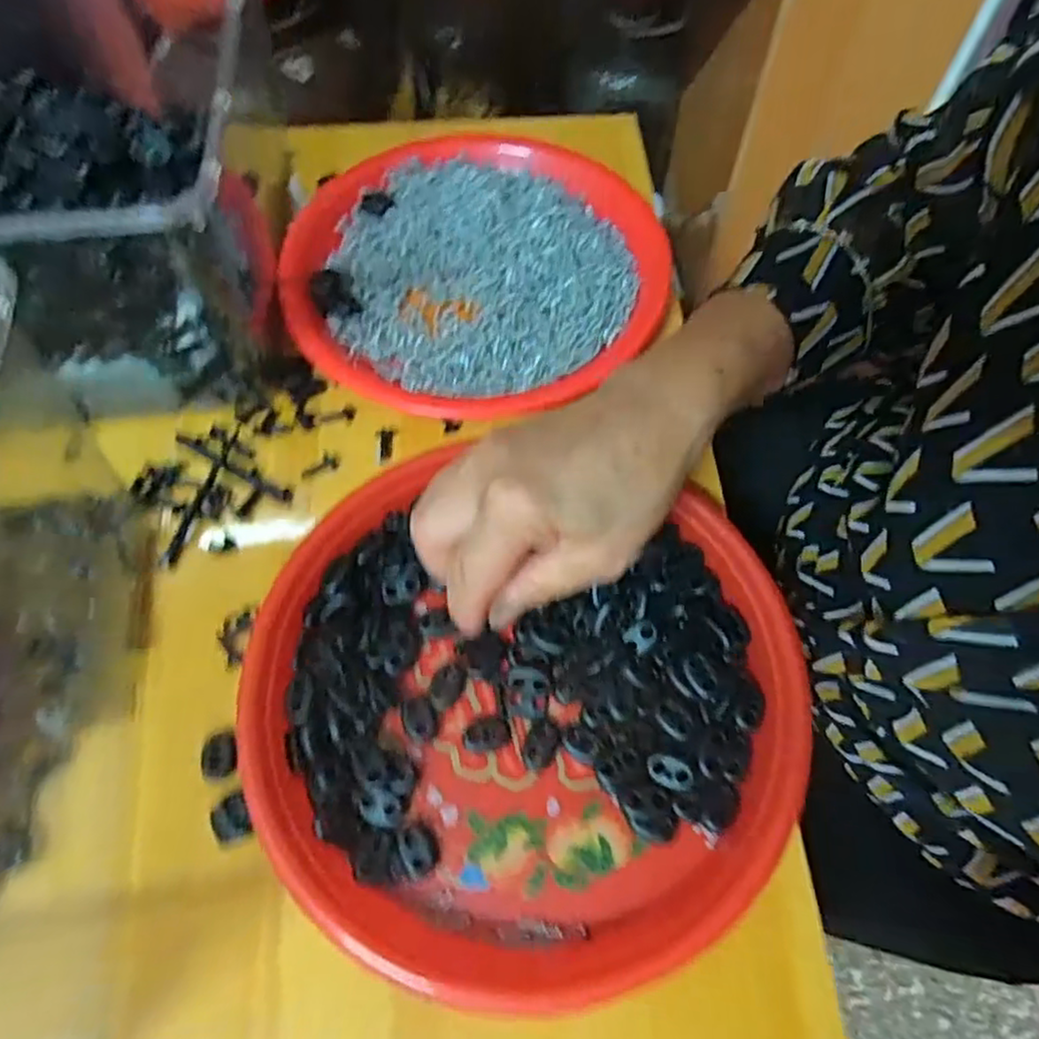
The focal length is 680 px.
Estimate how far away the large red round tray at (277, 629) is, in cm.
29.9
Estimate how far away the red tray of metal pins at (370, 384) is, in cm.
40.9
